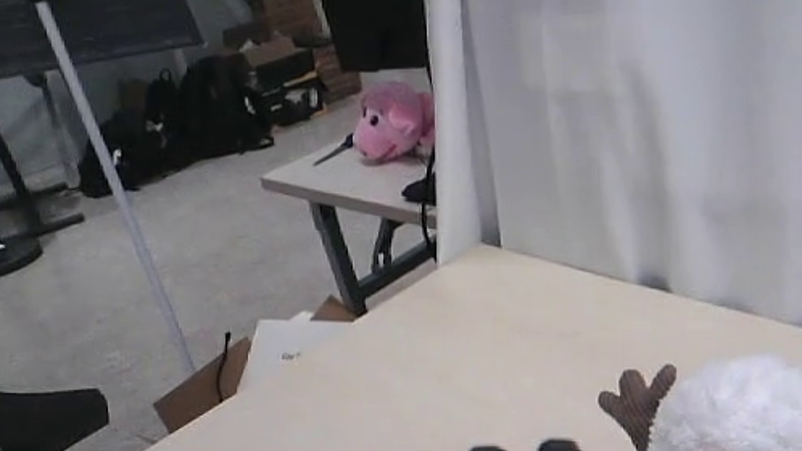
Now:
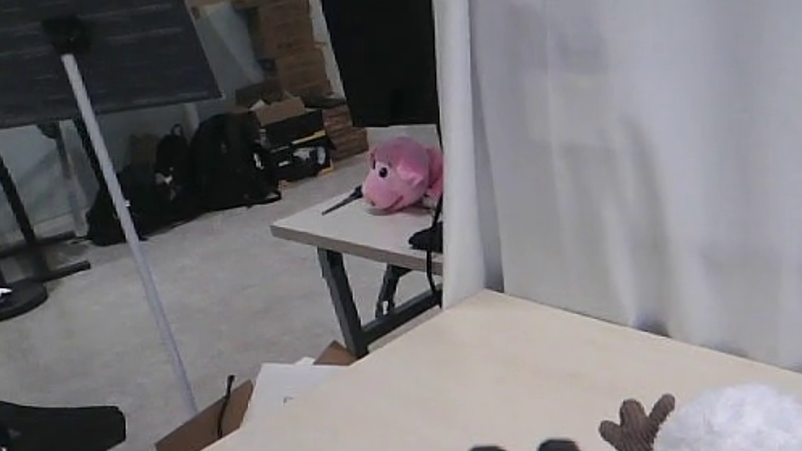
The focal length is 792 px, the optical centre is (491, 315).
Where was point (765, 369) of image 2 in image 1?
[769, 325]
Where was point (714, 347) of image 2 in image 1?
[716, 302]
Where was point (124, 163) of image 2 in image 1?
[113, 111]
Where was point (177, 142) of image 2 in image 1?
[166, 88]
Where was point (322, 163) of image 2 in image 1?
[315, 106]
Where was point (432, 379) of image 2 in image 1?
[428, 340]
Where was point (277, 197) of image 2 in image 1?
[270, 143]
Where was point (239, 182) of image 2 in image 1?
[230, 129]
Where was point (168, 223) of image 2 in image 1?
[159, 172]
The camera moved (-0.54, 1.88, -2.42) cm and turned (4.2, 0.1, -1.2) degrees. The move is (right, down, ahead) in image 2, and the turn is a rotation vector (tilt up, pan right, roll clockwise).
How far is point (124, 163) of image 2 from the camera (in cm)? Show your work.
In image 1: (113, 111)
Lens distortion: small
Without the rotation = (113, 111) rotated by (-4.2, -0.1, 1.2) degrees = (121, 164)
Disparity in x = 121 - 124 = -3 px, too small to triangulate
Depth by eye ~ 427.0 cm
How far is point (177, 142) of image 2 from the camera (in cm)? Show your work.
In image 1: (166, 88)
Lens distortion: small
Without the rotation = (166, 88) rotated by (-4.2, -0.1, 1.2) degrees = (174, 143)
Disparity in x = 174 - 177 = -3 px, too small to triangulate
Depth by eye ~ 434.8 cm
